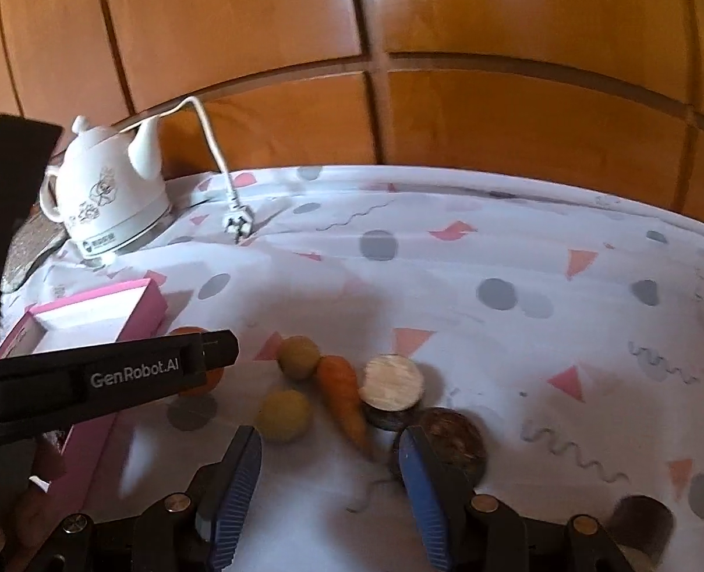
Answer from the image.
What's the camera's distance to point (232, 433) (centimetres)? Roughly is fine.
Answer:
around 17 cm
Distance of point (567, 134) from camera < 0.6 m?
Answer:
yep
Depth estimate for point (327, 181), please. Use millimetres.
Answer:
around 395 mm
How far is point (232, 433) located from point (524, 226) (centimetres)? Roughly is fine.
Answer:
around 30 cm
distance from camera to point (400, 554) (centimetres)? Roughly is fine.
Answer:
around 11 cm
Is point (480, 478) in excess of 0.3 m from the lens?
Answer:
nope
